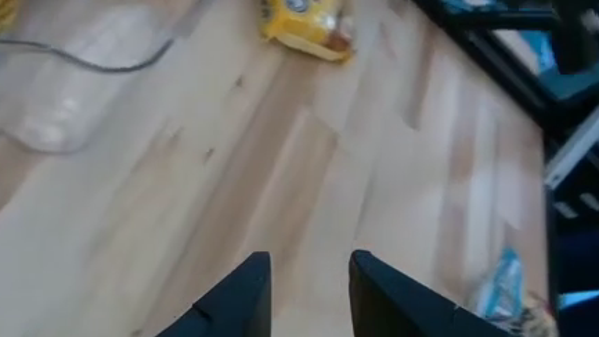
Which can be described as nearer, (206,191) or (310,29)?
(206,191)

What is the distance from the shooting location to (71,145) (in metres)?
0.263

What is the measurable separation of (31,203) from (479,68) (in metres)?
0.616

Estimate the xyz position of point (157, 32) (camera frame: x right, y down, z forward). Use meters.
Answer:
(-0.109, -0.104, 0.340)

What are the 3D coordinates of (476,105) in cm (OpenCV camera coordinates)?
(23.4, -8.3, 61.8)

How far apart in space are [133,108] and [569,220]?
820mm

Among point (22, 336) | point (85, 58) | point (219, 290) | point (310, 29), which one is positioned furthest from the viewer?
point (310, 29)

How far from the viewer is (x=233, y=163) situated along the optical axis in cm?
33.2

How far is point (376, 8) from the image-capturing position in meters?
0.560

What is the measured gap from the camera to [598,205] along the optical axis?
79.7 centimetres

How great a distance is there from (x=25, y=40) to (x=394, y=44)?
1.322ft

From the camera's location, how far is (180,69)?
33.9 cm

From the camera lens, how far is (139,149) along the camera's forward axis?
11.38 inches

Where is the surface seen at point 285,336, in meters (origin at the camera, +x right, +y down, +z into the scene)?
(-0.010, 0.114, 0.297)

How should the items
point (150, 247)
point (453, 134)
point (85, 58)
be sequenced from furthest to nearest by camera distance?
1. point (453, 134)
2. point (85, 58)
3. point (150, 247)

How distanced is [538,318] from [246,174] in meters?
0.283

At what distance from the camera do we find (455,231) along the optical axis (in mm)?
467

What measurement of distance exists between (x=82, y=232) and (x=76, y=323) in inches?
2.00

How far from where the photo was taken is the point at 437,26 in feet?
2.106

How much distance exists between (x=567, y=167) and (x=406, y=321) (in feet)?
2.263

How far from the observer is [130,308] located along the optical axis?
24.3 cm

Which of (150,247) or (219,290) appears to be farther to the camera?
(150,247)

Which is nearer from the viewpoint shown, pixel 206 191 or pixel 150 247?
pixel 150 247
